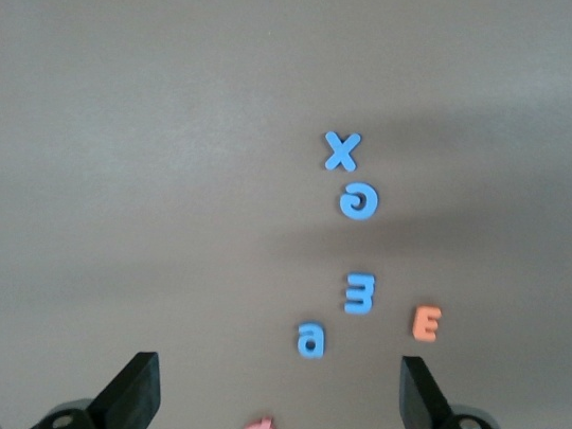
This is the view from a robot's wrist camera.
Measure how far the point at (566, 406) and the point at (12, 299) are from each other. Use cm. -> 55.6cm
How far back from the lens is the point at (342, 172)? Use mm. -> 364mm
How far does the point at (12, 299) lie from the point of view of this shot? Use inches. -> 15.9in
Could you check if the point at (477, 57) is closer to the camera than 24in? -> yes
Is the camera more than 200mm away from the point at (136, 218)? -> yes
